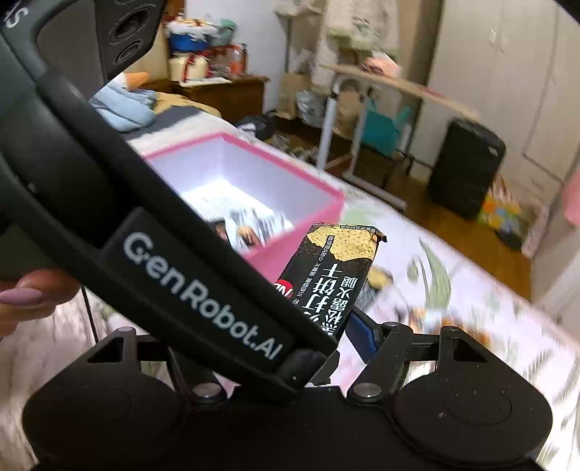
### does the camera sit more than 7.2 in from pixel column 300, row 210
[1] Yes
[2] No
1

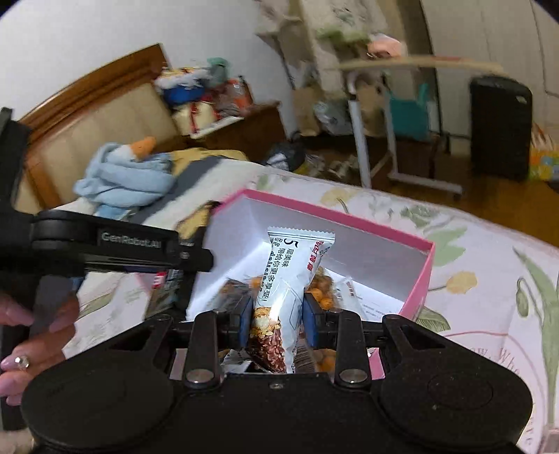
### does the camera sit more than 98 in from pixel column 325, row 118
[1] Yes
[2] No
2

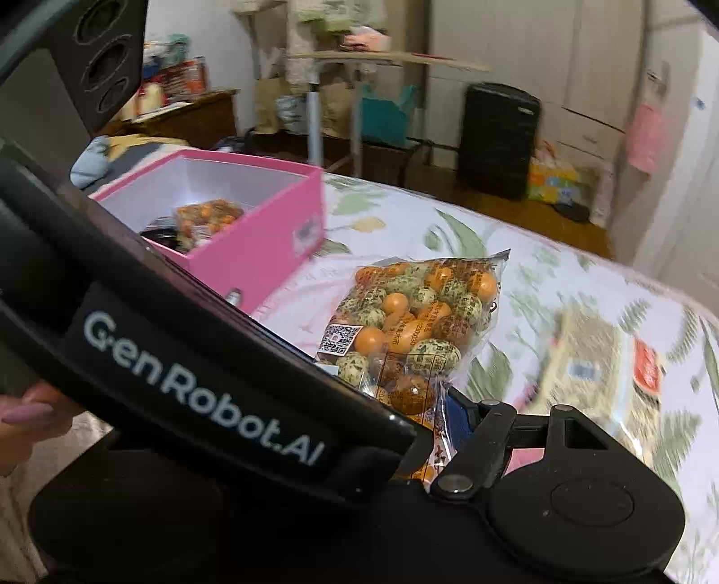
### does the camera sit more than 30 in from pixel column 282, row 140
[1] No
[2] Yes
2

